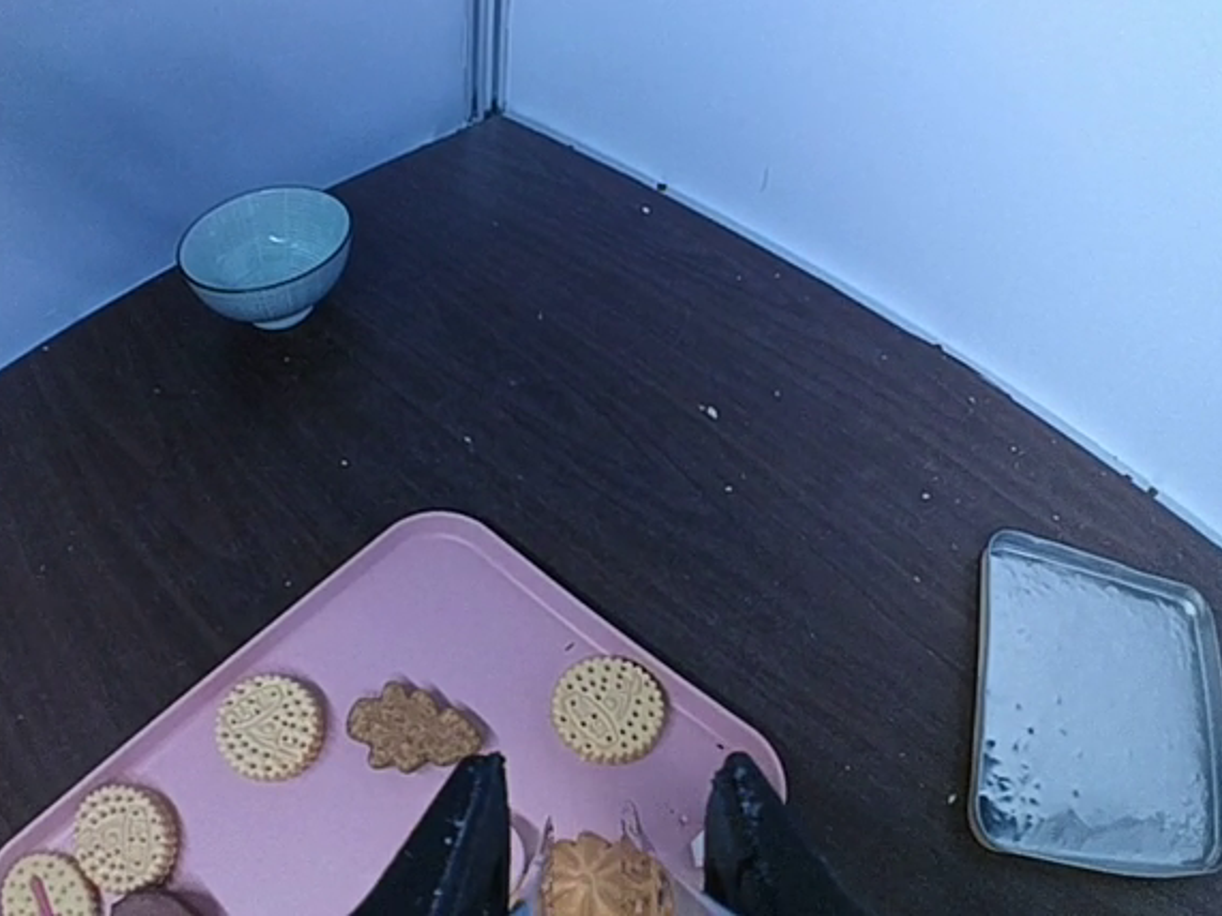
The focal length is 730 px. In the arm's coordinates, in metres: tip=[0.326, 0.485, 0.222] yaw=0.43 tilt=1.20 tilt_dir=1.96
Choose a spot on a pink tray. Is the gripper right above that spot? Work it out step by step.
Pink tray: pixel (435, 606)
Going straight down, the gripper lands at: (555, 905)
Error right in the picture: about -0.057 m
Error up in the picture: about 0.132 m
Picture right, in the arm's axes = (cos(yaw), sin(yaw)) = (cos(0.43), sin(0.43)) = (0.909, 0.417)
Picture up, in the arm's axes = (-sin(yaw), cos(yaw)) = (-0.417, 0.909)
Move = error right * picture right + error up * picture up = -0.057 * (0.909, 0.417) + 0.132 * (-0.417, 0.909) = (-0.107, 0.096) m
Goal = tip + move = (0.326, 0.485) + (-0.107, 0.096) = (0.219, 0.581) m
Distance to move = sqrt((-0.107)^2 + 0.096^2) = 0.144 m
Lined up (within 0.02 m)? 0.144 >= 0.02, so no
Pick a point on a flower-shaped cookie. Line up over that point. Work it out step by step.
Flower-shaped cookie: pixel (405, 728)
Going straight down, the gripper lands at: (555, 905)
Error right in the picture: about -0.063 m
Error up in the picture: about 0.069 m
Picture right, in the arm's axes = (cos(yaw), sin(yaw)) = (cos(0.43), sin(0.43)) = (0.909, 0.417)
Picture up, in the arm's axes = (-sin(yaw), cos(yaw)) = (-0.417, 0.909)
Move = error right * picture right + error up * picture up = -0.063 * (0.909, 0.417) + 0.069 * (-0.417, 0.909) = (-0.086, 0.036) m
Goal = tip + move = (0.326, 0.485) + (-0.086, 0.036) = (0.240, 0.521) m
Distance to move = sqrt((-0.086)^2 + 0.036^2) = 0.093 m
Lined up already (within 0.02 m)? 0.093 >= 0.02, so no
